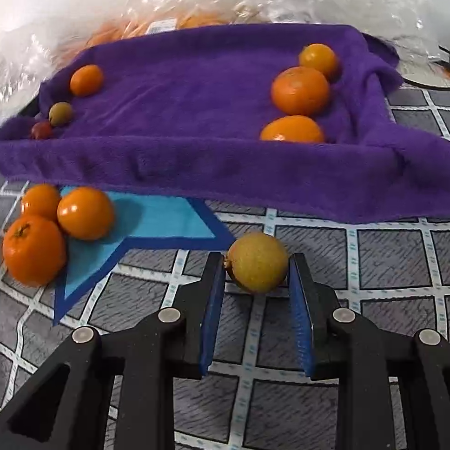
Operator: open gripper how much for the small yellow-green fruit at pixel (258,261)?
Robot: That'd be about 26 millimeters.
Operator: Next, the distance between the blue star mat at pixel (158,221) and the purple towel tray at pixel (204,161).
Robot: Estimated: 46 millimeters.
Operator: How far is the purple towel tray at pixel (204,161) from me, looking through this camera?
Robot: I'd estimate 145 millimeters.
